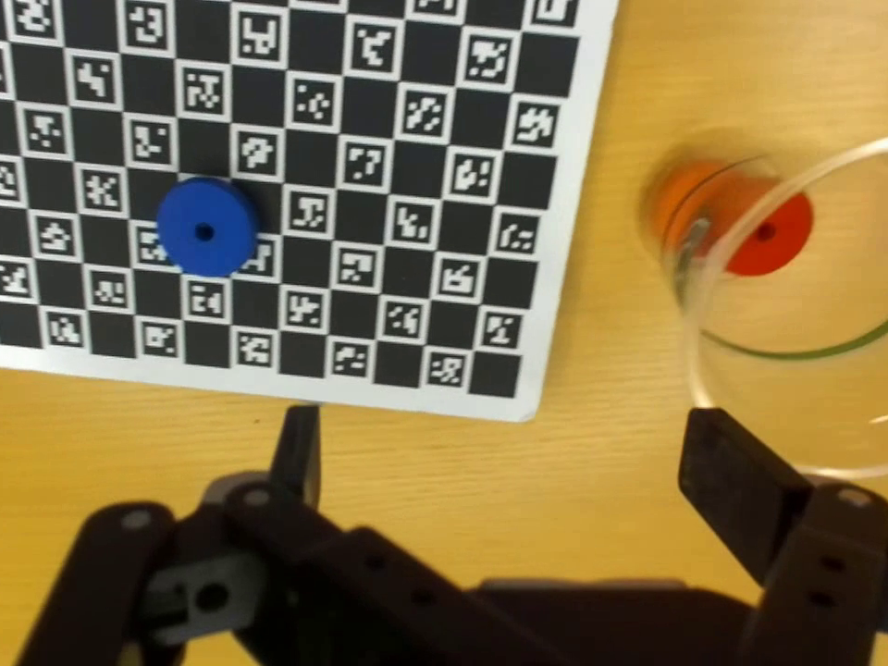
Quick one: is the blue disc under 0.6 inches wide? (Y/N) N
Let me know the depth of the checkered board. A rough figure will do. Approximately 10 inches.
